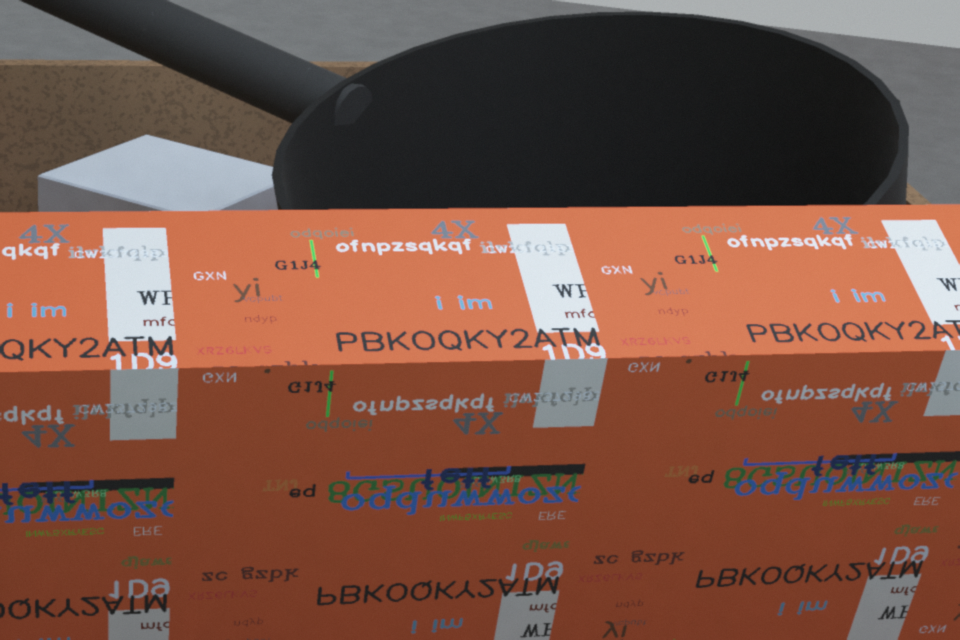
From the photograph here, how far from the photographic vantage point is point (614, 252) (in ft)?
1.722

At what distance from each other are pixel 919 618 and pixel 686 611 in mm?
68

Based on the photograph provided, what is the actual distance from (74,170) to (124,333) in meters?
0.392

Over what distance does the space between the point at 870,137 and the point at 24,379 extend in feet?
1.090

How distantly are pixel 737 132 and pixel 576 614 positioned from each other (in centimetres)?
25.9

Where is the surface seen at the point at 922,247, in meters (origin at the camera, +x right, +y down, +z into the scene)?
(0.113, -0.018, 0.542)

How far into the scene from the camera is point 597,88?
2.516 ft

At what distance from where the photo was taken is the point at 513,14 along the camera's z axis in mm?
5199

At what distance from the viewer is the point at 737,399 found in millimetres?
510

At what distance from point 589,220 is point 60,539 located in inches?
5.96

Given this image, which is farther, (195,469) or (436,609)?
(436,609)

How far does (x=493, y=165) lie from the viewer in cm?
77.6

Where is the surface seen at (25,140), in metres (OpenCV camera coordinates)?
(-0.202, -0.080, 0.943)

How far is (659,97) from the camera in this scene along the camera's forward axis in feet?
2.507

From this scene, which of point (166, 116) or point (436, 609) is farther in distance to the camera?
point (166, 116)

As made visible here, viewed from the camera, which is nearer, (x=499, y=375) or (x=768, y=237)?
(x=499, y=375)

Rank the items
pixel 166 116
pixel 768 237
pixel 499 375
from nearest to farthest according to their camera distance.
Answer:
pixel 499 375
pixel 768 237
pixel 166 116

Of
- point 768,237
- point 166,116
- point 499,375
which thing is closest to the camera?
point 499,375

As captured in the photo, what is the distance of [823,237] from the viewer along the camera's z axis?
21.26 inches

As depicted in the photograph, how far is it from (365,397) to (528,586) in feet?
0.270

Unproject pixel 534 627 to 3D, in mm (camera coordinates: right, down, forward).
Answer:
(14, 80, 553)

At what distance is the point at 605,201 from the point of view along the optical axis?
0.789 meters

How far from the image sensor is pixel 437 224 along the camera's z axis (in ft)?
1.723
